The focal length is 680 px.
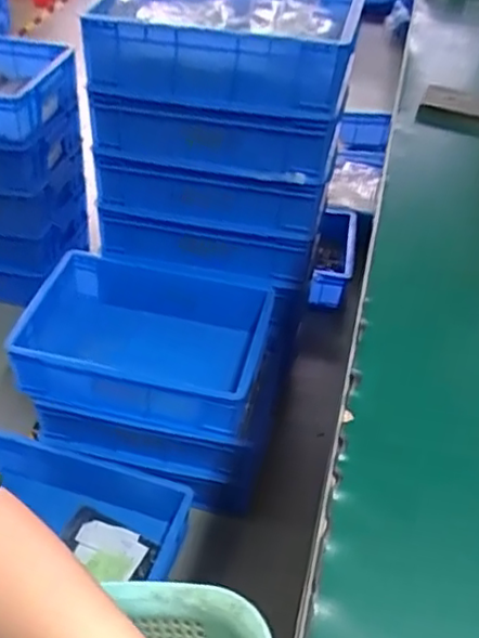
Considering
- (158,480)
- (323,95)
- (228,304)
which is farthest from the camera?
(228,304)

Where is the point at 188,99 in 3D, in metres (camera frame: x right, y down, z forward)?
(-0.083, -0.330, 1.098)

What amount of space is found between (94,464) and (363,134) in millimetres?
1547

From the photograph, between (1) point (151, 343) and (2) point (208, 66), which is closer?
(2) point (208, 66)

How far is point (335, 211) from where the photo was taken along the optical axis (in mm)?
1884

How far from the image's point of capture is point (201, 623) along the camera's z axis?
35.1cm

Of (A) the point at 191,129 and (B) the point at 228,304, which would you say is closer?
(A) the point at 191,129

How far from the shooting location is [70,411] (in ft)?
3.77

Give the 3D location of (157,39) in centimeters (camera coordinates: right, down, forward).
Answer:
(-12.4, -40.2, 106.0)

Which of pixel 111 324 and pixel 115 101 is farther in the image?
pixel 111 324

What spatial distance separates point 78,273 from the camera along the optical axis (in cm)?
130.3

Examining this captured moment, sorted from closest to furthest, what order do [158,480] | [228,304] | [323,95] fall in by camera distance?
1. [323,95]
2. [158,480]
3. [228,304]

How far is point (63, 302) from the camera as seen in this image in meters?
1.28

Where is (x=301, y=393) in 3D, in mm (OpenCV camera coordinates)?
(136, 169, 1520)

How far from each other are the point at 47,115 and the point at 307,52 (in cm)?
71.7

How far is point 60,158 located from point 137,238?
44.9 cm

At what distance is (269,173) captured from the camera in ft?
3.77

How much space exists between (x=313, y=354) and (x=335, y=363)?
56 mm

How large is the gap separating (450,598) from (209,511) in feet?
1.67

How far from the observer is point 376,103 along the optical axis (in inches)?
96.97

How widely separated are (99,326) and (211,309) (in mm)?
221

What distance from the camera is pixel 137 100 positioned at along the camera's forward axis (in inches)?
44.30

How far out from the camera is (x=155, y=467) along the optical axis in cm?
116.2
